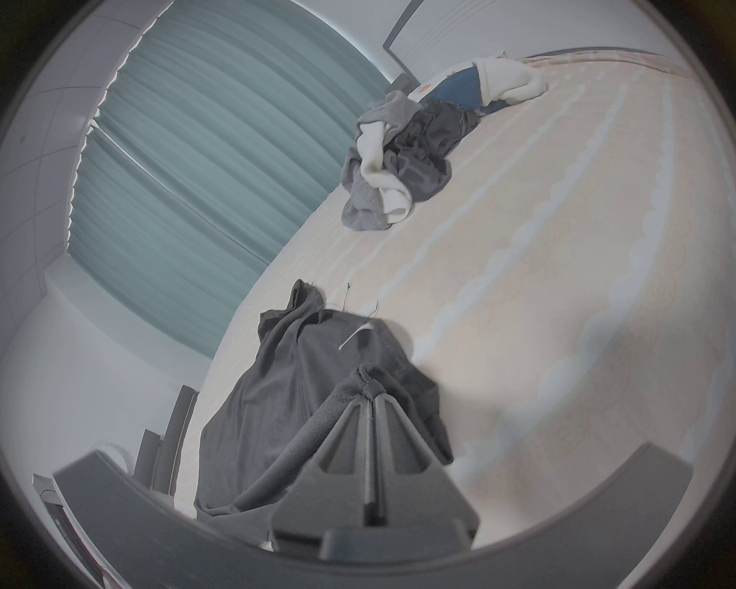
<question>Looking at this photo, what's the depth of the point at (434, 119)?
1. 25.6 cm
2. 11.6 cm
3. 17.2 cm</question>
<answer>1</answer>
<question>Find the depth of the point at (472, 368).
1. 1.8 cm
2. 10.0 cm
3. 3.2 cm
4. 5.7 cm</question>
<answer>2</answer>
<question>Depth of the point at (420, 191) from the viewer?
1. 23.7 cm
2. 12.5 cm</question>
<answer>1</answer>
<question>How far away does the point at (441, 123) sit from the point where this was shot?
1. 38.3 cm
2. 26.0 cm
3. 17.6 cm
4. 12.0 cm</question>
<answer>2</answer>
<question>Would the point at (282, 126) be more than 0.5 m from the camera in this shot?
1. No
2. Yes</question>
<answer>2</answer>
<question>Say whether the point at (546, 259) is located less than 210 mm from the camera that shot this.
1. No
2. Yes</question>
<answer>2</answer>
